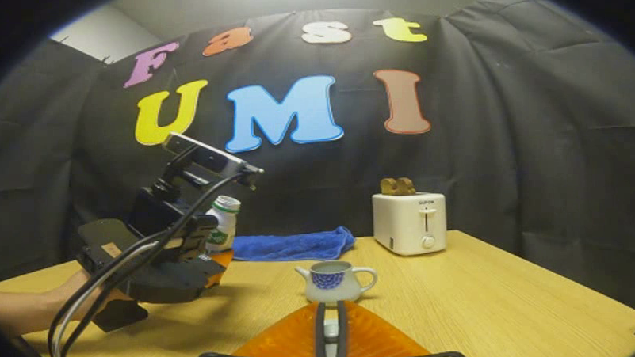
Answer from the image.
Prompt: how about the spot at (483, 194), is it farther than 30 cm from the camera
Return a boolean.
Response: true

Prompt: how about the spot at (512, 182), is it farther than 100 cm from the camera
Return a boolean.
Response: false

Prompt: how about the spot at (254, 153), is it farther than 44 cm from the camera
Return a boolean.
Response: true

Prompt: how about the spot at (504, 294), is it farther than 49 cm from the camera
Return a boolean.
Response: false

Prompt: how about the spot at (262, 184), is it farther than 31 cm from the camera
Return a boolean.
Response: true

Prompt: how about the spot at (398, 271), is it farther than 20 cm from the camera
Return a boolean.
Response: true

